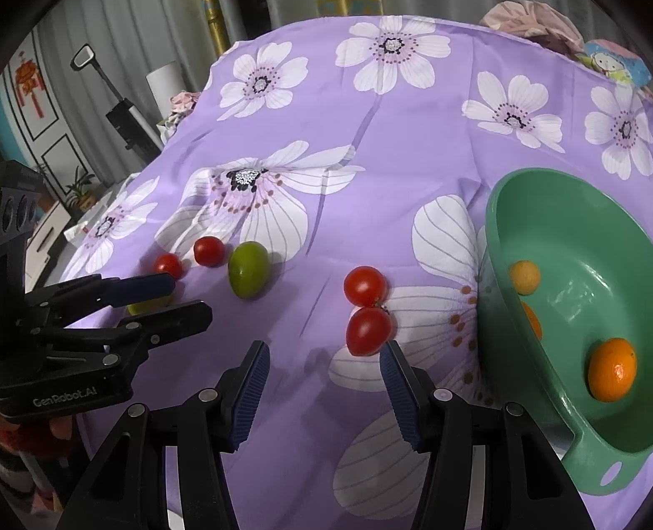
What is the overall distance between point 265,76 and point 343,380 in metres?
0.67

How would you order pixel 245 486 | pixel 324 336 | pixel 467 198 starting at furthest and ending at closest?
pixel 467 198
pixel 324 336
pixel 245 486

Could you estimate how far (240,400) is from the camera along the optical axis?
73 millimetres

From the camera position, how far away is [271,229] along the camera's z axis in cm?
24.1

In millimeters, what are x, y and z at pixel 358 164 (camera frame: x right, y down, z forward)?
(37, -117, 282)

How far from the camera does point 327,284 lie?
0.626 ft

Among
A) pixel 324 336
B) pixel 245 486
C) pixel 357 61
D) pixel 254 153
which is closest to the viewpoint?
pixel 245 486

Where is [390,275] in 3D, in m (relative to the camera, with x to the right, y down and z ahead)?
(0.046, 0.007, 0.180)

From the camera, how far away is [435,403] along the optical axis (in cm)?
6.8

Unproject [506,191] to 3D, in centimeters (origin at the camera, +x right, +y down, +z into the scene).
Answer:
(11.3, -4.8, 12.8)

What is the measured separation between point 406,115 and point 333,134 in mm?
150

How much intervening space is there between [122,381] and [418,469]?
0.13 metres

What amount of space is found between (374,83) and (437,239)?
0.45 m

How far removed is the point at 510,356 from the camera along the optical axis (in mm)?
82

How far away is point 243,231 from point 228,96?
0.55 metres

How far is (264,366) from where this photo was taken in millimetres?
108

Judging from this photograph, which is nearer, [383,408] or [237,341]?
[383,408]

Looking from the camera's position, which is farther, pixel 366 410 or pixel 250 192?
pixel 250 192

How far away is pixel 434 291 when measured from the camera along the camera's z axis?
0.15m

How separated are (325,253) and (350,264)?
0.02 metres

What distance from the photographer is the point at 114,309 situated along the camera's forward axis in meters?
0.17

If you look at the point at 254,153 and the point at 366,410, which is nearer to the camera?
the point at 366,410

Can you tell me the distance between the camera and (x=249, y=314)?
18.4 cm
